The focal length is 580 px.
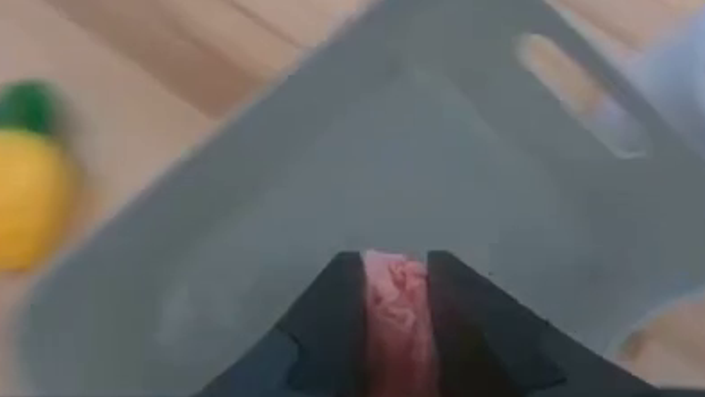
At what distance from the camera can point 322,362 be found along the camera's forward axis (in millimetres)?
65

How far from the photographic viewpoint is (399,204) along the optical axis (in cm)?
25.7

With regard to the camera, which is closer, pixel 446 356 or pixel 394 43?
pixel 446 356

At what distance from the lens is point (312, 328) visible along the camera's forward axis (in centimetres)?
7.4

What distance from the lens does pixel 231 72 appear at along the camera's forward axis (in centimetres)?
26.1

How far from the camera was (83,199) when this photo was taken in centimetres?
24.5

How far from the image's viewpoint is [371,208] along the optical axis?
0.256 metres

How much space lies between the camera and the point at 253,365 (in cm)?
6.4

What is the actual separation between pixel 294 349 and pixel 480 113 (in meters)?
0.219

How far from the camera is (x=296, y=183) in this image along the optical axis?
25.5 centimetres

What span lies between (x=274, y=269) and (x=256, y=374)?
0.613ft

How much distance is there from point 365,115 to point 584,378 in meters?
0.209

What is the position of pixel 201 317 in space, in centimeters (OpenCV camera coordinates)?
(-6.3, 4.9, 24.1)

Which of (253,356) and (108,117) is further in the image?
(108,117)

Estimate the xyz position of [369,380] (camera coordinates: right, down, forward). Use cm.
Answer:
(0.3, 2.8, 9.1)

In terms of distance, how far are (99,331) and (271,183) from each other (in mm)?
91

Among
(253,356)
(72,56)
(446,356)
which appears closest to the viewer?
(253,356)

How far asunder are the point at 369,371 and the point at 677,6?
0.285 meters

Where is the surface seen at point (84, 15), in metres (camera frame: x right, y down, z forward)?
(-0.123, -0.084, 0.259)

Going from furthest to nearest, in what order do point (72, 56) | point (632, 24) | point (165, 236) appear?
point (632, 24) → point (72, 56) → point (165, 236)

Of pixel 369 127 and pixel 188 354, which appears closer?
pixel 188 354

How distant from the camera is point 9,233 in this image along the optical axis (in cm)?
20.4

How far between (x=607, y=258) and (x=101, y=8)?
255 mm
